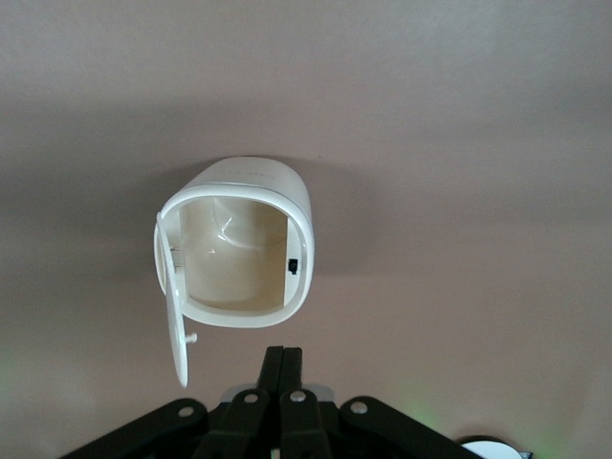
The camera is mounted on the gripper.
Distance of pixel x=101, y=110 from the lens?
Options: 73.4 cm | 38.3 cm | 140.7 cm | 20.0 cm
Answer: 38.3 cm
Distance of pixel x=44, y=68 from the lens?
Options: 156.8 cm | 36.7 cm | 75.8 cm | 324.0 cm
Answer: 36.7 cm
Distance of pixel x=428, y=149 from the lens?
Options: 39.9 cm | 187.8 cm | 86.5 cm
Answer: 39.9 cm
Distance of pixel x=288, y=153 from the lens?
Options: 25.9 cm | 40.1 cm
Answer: 40.1 cm
